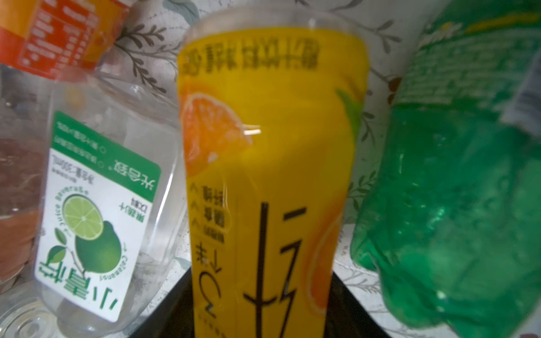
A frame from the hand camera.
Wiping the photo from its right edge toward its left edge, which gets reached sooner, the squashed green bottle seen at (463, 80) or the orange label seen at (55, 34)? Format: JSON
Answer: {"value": "the squashed green bottle"}
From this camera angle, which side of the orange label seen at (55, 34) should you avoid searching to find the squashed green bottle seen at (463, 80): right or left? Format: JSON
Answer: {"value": "left"}
